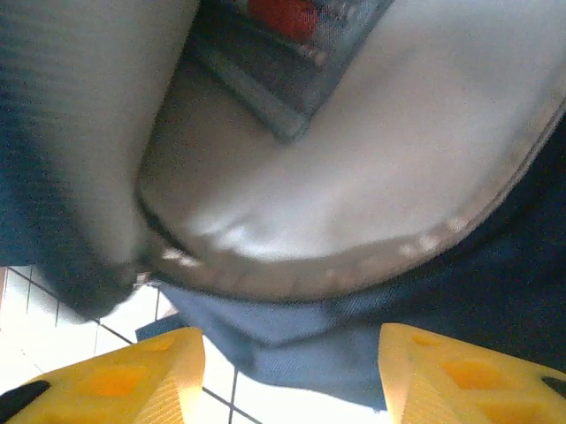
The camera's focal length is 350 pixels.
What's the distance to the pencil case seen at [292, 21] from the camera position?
13.6 cm

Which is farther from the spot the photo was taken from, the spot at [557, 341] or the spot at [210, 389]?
the spot at [210, 389]

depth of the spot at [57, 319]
42.3 cm

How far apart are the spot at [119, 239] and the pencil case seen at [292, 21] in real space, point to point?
10.7 cm

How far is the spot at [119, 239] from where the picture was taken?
13.1 cm

